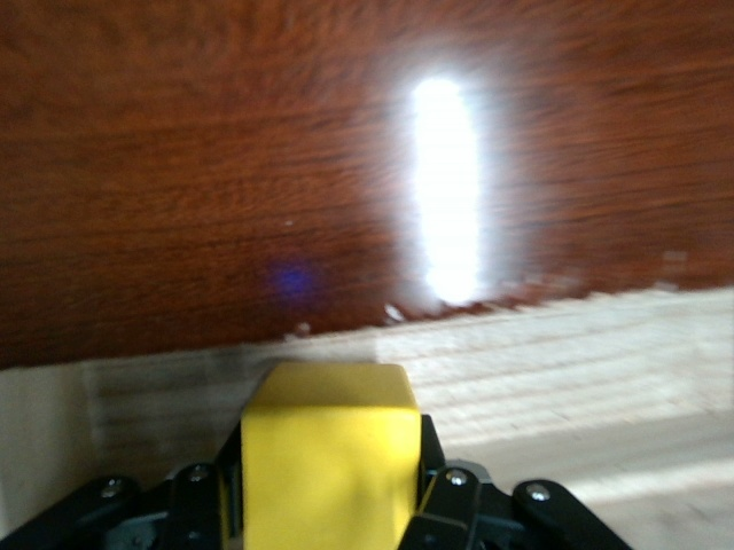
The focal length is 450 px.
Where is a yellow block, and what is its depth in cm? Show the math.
Pixel: (333, 430)
Opposite edges: (242, 456), (419, 456)
Span in pixels = 419 − 242 = 177 px
True span ≈ 4.9 cm
Depth = focal length × true span ÷ span in pixels = 450 × 4.9 ÷ 177 = 12.5 cm
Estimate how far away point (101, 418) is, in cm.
17.5
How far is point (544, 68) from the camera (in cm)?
9.9
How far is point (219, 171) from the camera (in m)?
0.094
